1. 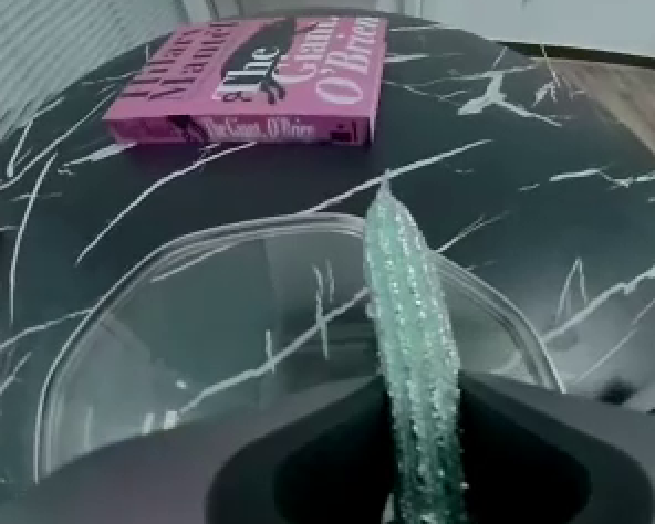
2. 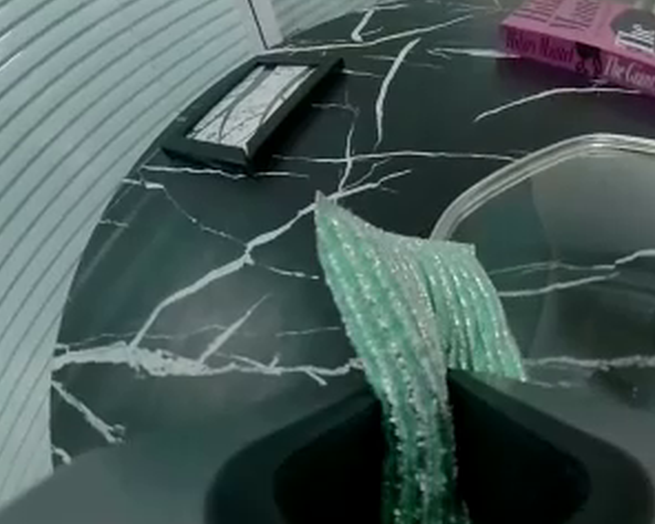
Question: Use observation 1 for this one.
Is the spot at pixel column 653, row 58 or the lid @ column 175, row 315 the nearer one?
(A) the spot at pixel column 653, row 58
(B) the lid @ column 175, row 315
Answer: (B)

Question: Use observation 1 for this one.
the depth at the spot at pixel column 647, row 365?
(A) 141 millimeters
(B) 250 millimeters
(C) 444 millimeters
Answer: (A)

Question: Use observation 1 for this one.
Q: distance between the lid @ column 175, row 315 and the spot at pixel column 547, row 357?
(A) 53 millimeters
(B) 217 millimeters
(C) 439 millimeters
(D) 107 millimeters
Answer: (B)

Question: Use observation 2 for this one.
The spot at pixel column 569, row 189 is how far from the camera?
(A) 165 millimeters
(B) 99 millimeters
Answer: (A)

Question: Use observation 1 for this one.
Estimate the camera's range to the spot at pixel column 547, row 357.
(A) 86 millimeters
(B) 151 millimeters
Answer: (B)

